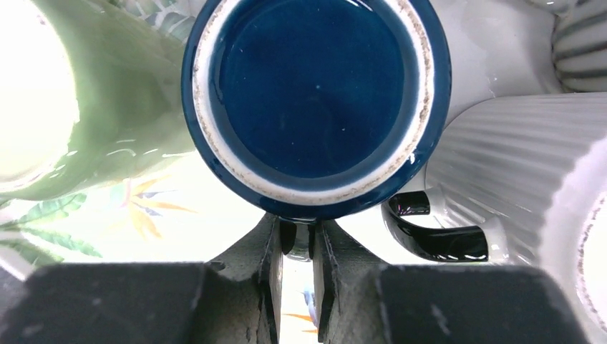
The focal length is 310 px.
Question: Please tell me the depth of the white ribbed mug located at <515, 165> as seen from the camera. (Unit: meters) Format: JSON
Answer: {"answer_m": 0.110}

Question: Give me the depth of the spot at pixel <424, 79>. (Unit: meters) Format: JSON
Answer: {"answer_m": 0.088}

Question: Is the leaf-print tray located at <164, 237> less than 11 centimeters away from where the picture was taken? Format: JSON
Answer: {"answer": false}

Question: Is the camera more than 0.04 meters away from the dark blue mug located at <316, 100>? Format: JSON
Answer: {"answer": true}

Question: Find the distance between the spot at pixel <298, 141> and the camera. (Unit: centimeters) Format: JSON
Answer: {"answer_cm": 9.5}

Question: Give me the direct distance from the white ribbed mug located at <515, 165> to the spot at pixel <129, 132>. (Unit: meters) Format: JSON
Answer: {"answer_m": 0.144}

